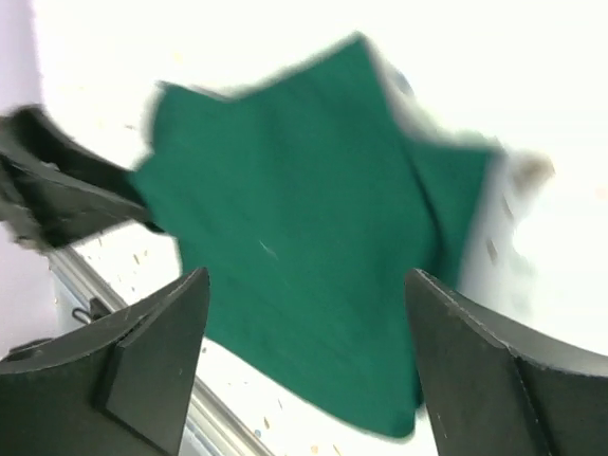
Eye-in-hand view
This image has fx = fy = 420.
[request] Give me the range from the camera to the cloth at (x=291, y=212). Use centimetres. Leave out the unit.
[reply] 27.9
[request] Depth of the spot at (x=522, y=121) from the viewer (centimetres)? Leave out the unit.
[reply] 21.2
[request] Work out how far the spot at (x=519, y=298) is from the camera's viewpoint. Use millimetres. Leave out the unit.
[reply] 235
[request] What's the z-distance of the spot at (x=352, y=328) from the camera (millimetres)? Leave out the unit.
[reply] 269
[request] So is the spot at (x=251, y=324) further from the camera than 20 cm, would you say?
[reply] yes
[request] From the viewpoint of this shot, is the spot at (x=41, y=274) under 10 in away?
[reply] no
